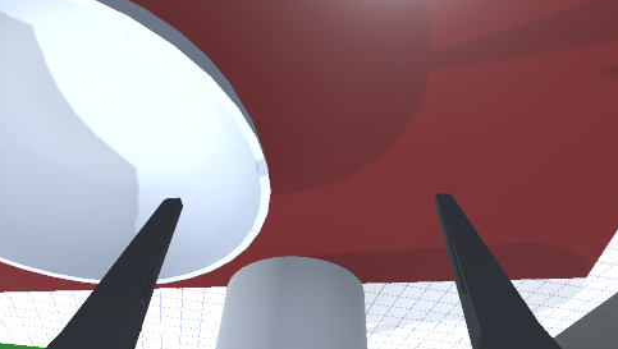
the point at <287, 276> distance from lens (m):
0.240
nearest pick (the point at <246, 325>, the bowl @ <28, 115>):
bowl @ <28, 115>
the point at <338, 165> depth from viewpoint (m):
0.195
nearest to cam (the point at <37, 27>|the point at <277, 235>):
point at <37, 27>
